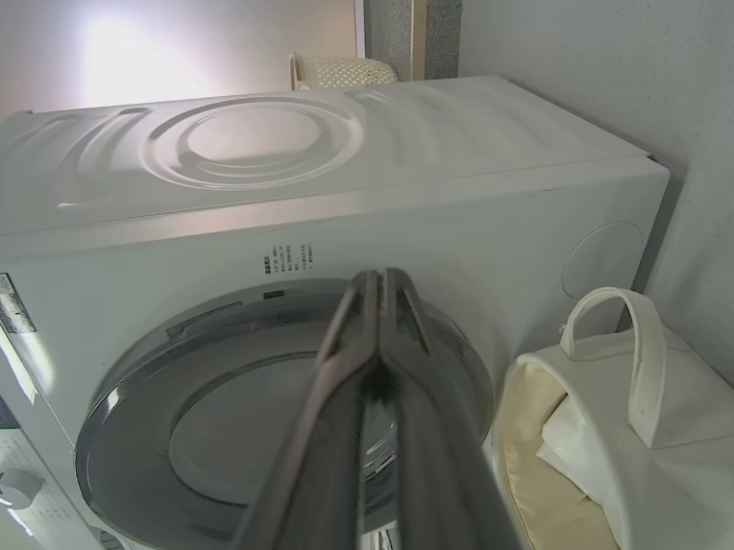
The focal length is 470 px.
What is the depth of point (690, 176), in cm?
53.2
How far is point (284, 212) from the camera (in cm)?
45.4
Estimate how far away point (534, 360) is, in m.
0.51
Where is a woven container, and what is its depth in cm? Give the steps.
Location: (342, 71)
Opposite edges: (290, 71), (395, 71)
Span in pixels = 395 - 290 = 105 px
Actual span ≈ 25.1 cm
Distance = focal length × actual span / span in pixels = 470 × 25.1 / 105 = 112.4 cm
